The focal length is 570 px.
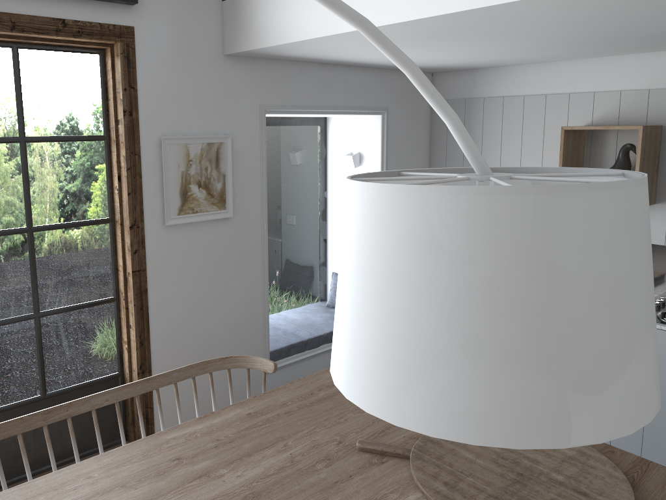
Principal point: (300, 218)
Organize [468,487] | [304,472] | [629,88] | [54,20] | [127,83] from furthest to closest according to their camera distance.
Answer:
1. [629,88]
2. [127,83]
3. [54,20]
4. [304,472]
5. [468,487]

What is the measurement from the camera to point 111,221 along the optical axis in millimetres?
3048

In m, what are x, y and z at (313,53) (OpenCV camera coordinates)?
(0.07, -0.92, 3.20)

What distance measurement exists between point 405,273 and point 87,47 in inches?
104

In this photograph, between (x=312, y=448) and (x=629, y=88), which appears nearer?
(x=312, y=448)

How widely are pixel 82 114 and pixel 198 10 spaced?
0.83 metres

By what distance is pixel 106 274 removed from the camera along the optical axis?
3068 mm

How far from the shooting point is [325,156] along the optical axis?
4601 millimetres

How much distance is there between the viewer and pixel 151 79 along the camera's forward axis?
116 inches

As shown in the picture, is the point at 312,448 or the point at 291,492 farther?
the point at 312,448

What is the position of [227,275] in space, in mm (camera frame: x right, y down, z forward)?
(-428, 334, 3402)

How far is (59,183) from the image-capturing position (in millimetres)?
2857

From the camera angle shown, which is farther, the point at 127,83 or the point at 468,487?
the point at 127,83

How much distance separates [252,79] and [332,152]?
4.40 feet

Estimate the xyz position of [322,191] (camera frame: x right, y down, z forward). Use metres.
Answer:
(0.18, -0.23, 4.62)

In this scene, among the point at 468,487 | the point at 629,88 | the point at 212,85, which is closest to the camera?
the point at 468,487

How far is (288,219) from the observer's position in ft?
14.6

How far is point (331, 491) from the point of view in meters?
1.59

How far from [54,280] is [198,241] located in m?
0.77

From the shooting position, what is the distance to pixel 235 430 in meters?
1.92

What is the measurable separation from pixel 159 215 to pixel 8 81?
0.96 meters

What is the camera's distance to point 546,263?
62 centimetres

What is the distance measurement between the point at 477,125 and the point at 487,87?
0.89 ft
